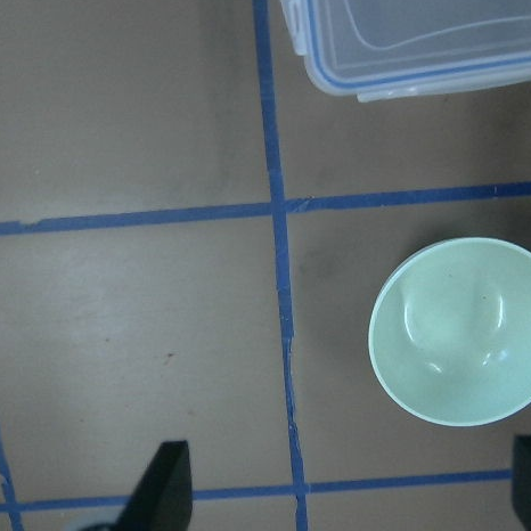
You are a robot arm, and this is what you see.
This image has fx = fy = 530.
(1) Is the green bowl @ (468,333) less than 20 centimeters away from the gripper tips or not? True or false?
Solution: False
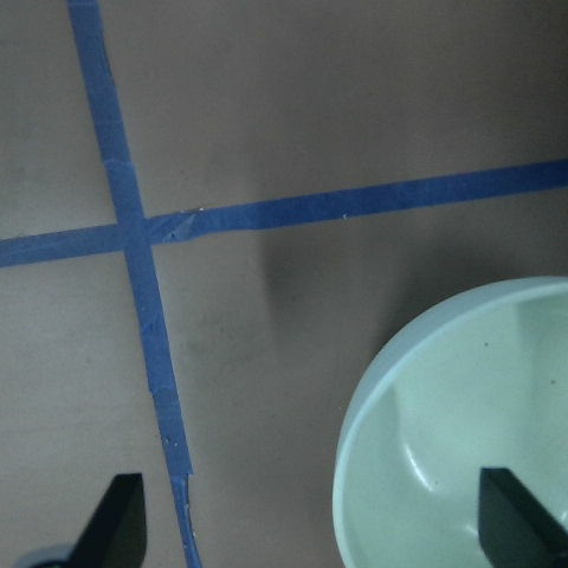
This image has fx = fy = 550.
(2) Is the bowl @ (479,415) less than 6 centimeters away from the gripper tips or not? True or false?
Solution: False
